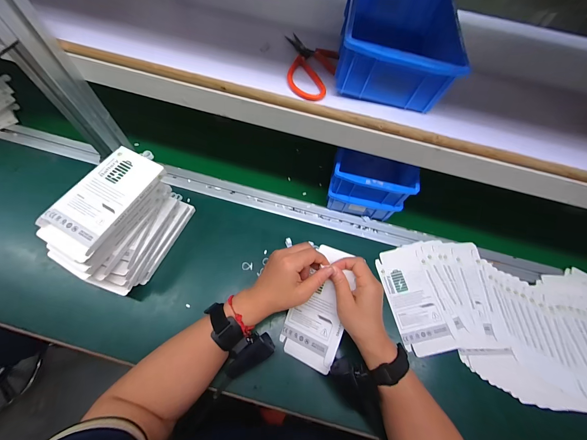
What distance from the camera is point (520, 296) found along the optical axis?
1.460 ft

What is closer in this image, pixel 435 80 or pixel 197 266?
pixel 435 80

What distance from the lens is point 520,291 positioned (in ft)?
1.481

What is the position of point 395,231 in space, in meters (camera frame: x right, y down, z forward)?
(0.201, 0.022, 0.515)

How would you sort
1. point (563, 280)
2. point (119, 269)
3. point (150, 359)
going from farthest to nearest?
1. point (563, 280)
2. point (119, 269)
3. point (150, 359)

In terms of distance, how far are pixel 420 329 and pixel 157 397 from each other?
0.388m

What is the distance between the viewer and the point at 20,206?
0.472 metres

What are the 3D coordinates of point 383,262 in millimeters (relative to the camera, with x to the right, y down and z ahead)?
(163, 77, 472)

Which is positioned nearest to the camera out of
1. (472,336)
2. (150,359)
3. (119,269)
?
(150,359)

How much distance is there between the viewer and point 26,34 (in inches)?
11.61

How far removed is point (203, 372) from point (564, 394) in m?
0.518

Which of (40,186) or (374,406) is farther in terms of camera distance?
(40,186)

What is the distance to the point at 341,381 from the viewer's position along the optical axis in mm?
350

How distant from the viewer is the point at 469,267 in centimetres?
46.3

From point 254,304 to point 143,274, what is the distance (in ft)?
0.658

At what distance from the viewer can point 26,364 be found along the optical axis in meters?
0.838

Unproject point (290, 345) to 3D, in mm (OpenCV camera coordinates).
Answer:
(-5, 192, 401)

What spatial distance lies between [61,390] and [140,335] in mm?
862

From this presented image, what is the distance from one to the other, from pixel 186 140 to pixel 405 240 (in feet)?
1.731

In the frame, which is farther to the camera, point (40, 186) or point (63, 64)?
point (40, 186)

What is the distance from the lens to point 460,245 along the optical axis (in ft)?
1.577

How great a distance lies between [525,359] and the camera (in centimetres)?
40.2

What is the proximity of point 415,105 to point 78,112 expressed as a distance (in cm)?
46.4
